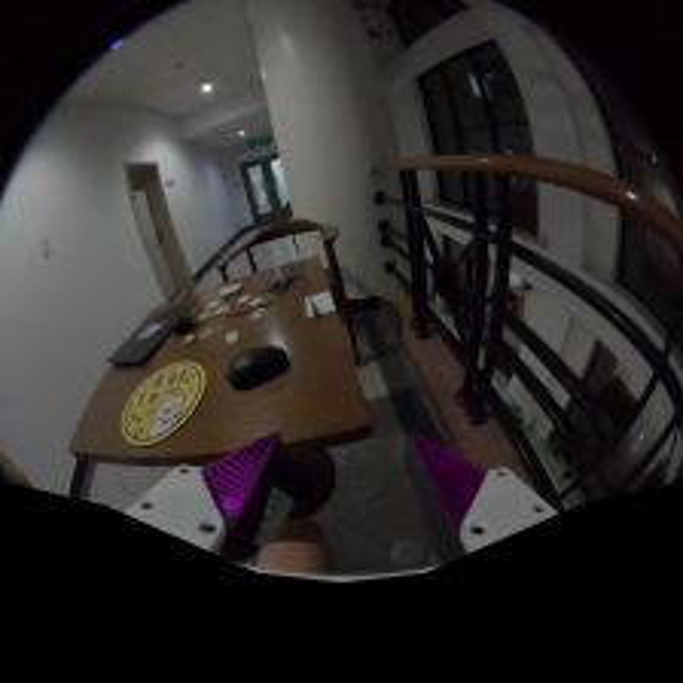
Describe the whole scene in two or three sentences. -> A brown wooden table with a chair at its far end stands in a dim indoor space, between a white wall and a black metal railing with a wooden handrail. On the table are a round yellow mat with a cartoon picture, a black computer mouse, a dark flat item and some scattered small pale pieces. Two gripper fingers with purple inner faces reach in from the bottom of the view.
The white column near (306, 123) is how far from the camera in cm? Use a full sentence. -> Seen from the camera, the white column near (306, 123) lies at a depth of 122 cm.
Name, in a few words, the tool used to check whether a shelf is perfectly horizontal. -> A spirit level.
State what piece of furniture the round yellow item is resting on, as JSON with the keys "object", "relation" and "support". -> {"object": "round yellow item", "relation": "on", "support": "wooden table"}
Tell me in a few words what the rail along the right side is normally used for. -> Preventing falls and giving a handhold.
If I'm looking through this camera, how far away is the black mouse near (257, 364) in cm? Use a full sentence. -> The distance between the lens and the black mouse near (257, 364) is 41 cm.
